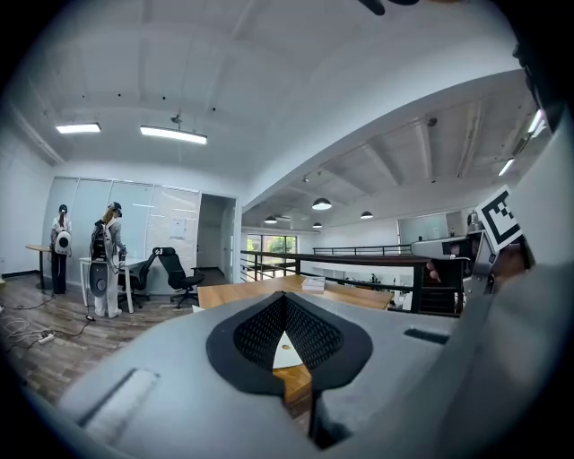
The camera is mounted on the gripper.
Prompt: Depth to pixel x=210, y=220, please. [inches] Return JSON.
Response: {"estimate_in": 215.7}

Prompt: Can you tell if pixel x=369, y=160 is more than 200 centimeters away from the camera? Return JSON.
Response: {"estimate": true}

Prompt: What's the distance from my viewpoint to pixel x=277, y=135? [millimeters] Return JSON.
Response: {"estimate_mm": 2396}

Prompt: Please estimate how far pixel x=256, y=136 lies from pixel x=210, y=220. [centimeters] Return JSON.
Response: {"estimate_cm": 413.9}

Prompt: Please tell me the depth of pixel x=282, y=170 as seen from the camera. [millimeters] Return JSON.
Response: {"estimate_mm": 2058}

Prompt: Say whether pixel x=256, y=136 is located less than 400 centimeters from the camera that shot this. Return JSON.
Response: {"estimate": true}

